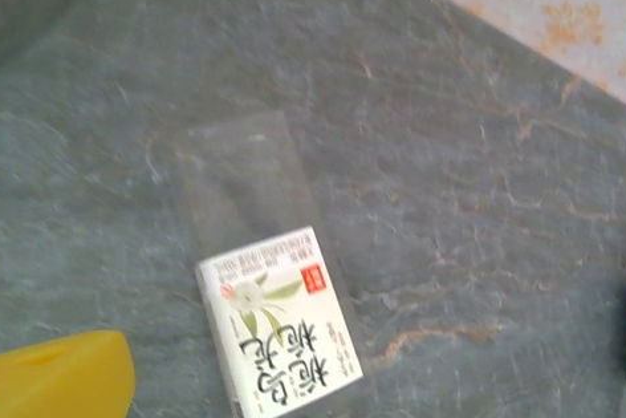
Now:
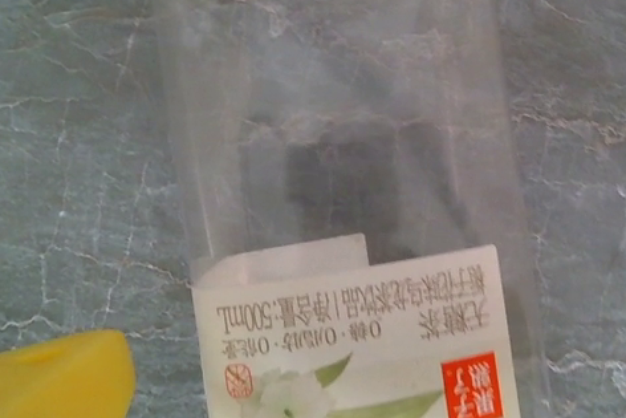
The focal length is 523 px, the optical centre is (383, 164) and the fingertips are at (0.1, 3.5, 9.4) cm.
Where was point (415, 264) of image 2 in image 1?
[285, 236]
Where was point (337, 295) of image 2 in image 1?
[258, 251]
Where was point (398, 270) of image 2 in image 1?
[279, 238]
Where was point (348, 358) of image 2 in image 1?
[266, 274]
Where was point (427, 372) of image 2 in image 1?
[295, 274]
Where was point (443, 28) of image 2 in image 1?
[276, 157]
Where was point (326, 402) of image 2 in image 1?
[261, 291]
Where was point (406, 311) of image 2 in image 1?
[284, 253]
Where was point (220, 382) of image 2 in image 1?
[218, 293]
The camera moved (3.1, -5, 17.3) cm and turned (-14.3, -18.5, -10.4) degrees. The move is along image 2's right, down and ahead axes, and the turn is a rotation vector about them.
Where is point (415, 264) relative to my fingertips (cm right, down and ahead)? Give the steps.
In image 1: (285, 236)
Lens distortion: small
With the camera's turn undone = (285, 236) rotated by (14.3, 18.5, 10.4) degrees = (456, 101)
Parallax in y = 101 - 264 = -163 px
Pixels from centre = 101 - 164 = -63 px
Depth = (focal length * move down - pixels from centre * move ahead) / parallax = (523 * (-5) - (-63) * 17.3) / (-163) = (-2615 - (-1089.9)) / (-163) = -1525.1 / (-163) = 9.4 cm
Right of the camera = (x - centre x) * depth / focal length = (415 - 383) * 9.4 / 523 = 0.6 cm
Down from the camera = (y - centre y) * depth / focal length = (264 - 164) * 9.4 / 523 = 1.8 cm
From the fingertips = (right, down, depth) - fingertips = (0.6, 1.8, 9.4) - (0.1, 3.5, 9.4) = (0.5, -1.7, 0.0) cm
Between the fingers? maybe
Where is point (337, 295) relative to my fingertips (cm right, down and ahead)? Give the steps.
In image 1: (258, 251)
Lens distortion: small
With the camera's turn undone = (258, 251) rotated by (14.3, 18.5, 10.4) degrees = (428, 111)
Parallax in y = 111 - 295 = -184 px
Pixels from centre = 111 - 164 = -53 px
Depth = (focal length * move down - pixels from centre * move ahead) / parallax = (523 * (-5) - (-53) * 17.3) / (-184) = (-2615 - (-916.9)) / (-184) = -1698.1 / (-184) = 9.2 cm
Right of the camera = (x - centre x) * depth / focal length = (337 - 383) * 9.2 / 523 = -0.8 cm
Down from the camera = (y - centre y) * depth / focal length = (295 - 164) * 9.2 / 523 = 2.3 cm
From the fingertips = (right, down, depth) - fingertips = (-0.8, 2.3, 9.2) - (0.1, 3.5, 9.4) = (-0.9, -1.2, -0.2) cm
Between the fingers? maybe
